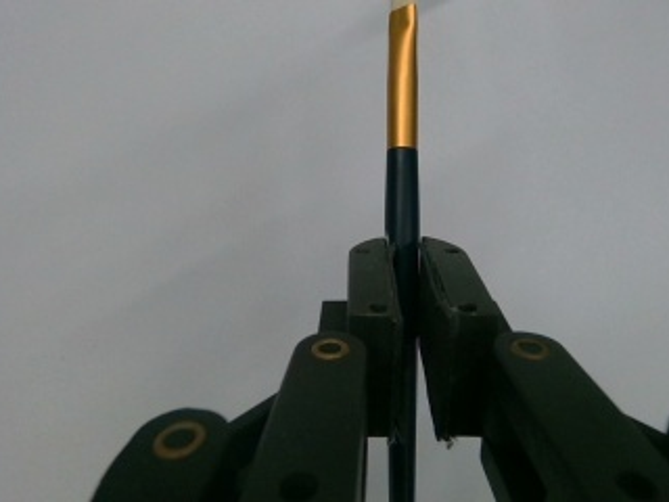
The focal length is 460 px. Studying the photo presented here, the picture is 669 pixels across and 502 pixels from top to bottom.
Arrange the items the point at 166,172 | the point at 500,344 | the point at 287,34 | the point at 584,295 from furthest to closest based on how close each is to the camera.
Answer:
1. the point at 287,34
2. the point at 166,172
3. the point at 584,295
4. the point at 500,344

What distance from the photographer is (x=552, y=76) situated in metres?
0.203

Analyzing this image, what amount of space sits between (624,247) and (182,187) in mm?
178

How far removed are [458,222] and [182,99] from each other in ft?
0.428

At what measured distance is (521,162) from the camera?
0.187m

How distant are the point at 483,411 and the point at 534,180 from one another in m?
0.135

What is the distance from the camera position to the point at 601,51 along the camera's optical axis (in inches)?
8.16

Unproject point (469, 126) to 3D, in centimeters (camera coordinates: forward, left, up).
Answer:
(19.4, -5.9, 5.4)

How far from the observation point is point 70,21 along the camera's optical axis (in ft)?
0.721

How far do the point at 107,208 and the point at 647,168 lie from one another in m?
0.223

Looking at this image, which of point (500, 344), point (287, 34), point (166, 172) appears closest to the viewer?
point (500, 344)

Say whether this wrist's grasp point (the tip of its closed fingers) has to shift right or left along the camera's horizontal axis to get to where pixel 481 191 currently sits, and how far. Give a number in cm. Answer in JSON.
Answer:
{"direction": "right", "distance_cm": 4.5}

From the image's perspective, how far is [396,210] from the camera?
0.090 m

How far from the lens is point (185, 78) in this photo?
0.678 feet

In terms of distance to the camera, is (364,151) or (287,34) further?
(287,34)

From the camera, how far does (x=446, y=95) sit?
0.200 meters

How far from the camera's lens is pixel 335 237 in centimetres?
17.7

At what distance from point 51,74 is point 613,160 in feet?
0.820

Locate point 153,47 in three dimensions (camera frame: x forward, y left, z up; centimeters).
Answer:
(21.3, 8.3, 9.4)

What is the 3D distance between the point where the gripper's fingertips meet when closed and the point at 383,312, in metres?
0.040

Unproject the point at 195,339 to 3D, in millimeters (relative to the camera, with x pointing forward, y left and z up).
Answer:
(165, 49, -32)

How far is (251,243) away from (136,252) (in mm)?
44

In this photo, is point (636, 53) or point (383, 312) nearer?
point (383, 312)

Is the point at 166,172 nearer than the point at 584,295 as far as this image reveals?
No

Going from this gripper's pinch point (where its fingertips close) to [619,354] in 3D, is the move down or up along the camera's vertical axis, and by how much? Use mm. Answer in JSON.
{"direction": "down", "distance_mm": 30}

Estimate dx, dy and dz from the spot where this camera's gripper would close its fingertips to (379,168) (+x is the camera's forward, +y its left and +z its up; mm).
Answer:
(75, -3, 42)

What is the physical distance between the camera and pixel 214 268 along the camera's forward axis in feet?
0.570
